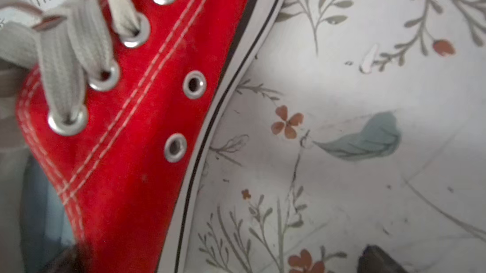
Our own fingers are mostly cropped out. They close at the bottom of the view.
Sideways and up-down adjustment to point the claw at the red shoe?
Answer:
The gripper is lined up with the red shoe once it moves 30 millimetres to the left and 38 millimetres up.
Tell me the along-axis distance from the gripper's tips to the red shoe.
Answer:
The forward distance from the fingertips along the gripper's axis to the red shoe is 7 millimetres.
